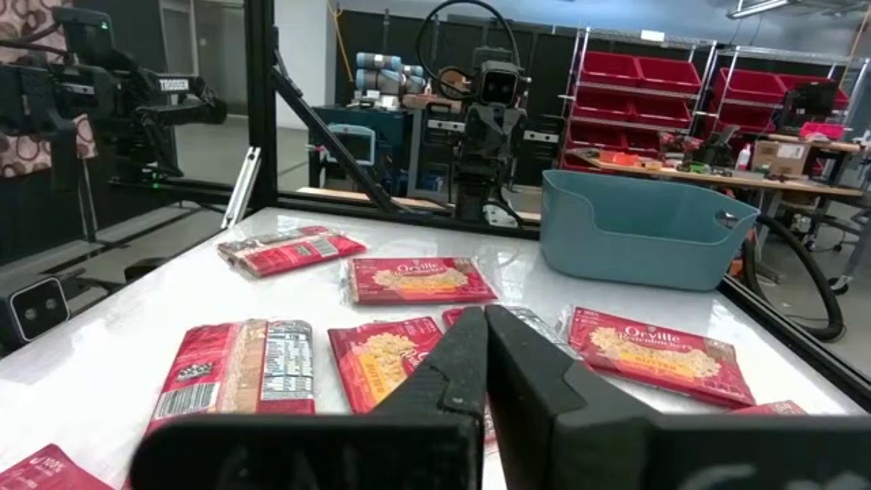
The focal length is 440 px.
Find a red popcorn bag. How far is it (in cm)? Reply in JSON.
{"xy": [437, 279], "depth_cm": 52.4}
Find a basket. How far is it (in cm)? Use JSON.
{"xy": [672, 251], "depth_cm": 55.9}
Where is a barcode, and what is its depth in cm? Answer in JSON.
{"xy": [180, 402], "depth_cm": 29.5}
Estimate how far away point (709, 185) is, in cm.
287.3
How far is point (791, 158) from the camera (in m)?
3.071
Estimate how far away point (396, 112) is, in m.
2.720
